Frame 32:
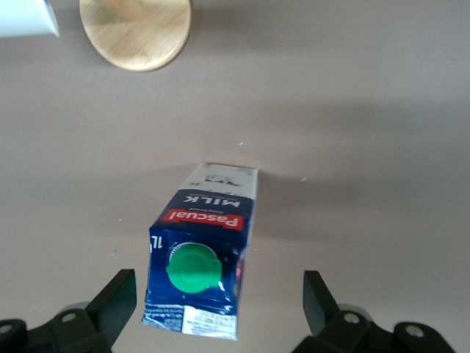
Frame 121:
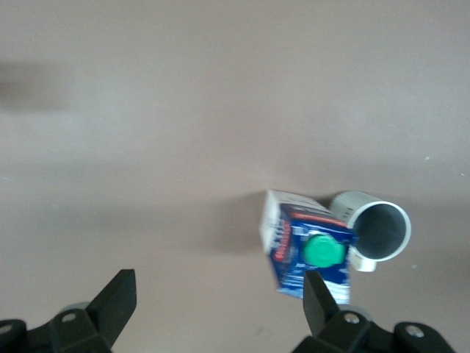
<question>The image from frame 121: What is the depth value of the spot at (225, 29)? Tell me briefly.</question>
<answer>0.432 m.</answer>
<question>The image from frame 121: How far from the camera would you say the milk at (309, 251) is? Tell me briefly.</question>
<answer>Depth: 0.265 m.</answer>
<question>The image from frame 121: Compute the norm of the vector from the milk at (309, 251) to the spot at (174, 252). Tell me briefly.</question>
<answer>Best guess: 0.283 m.</answer>
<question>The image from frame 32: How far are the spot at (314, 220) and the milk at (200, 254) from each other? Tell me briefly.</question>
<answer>About 0.239 m, straight-line.</answer>
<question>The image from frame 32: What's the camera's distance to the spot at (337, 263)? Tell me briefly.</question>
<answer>Estimated at 0.402 m.</answer>
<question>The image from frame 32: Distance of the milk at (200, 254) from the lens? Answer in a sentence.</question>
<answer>The milk at (200, 254) sits about 0.184 m away.</answer>
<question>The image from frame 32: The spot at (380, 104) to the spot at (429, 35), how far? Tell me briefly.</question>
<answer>approx 0.084 m</answer>
